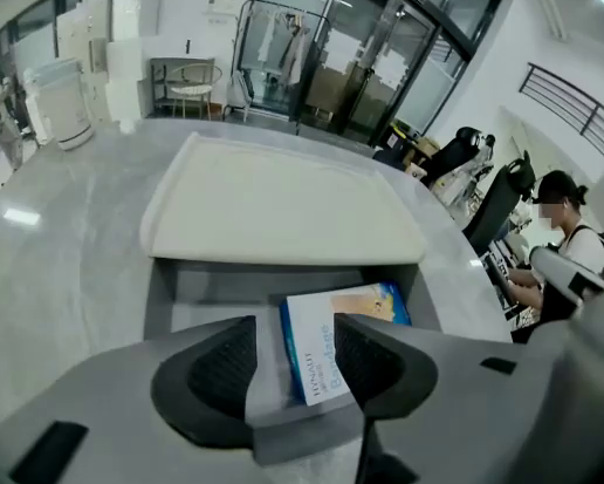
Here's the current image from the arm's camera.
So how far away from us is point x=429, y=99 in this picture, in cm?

216.5 cm.

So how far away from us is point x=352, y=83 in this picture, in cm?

200.0 cm.

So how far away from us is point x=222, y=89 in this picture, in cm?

164.6 cm.

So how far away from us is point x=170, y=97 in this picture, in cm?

150.9 cm.

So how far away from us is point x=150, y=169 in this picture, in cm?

20.4 cm.

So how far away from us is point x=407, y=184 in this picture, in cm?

47.4 cm.

